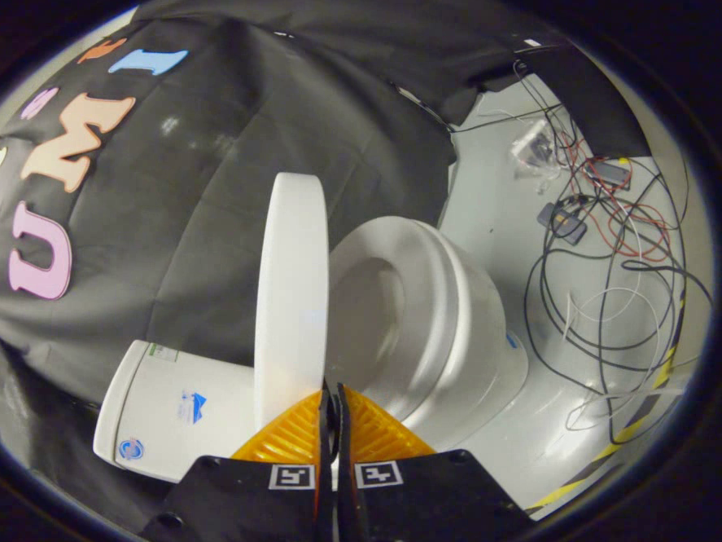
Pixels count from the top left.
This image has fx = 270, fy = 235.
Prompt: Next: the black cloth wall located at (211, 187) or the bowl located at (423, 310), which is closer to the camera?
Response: the bowl

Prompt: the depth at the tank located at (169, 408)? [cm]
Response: approximately 28.1 cm

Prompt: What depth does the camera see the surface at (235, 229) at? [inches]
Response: approximately 23.9 in

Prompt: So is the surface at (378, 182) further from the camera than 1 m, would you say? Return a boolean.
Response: false

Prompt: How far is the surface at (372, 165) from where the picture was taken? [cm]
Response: approximately 74.0 cm

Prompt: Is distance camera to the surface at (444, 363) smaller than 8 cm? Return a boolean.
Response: false

